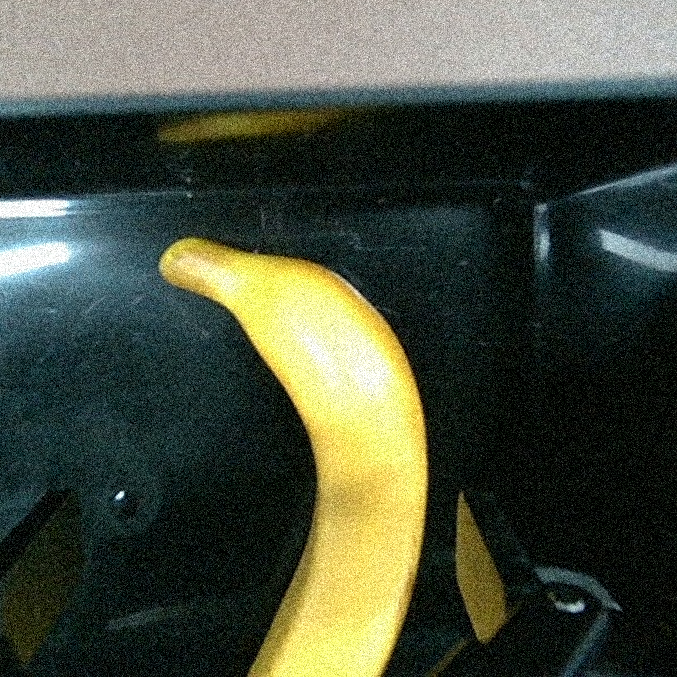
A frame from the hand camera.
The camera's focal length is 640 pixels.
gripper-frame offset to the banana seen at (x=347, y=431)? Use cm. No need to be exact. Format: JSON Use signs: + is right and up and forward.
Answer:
{"right_cm": 2, "up_cm": 2, "forward_cm": 2}
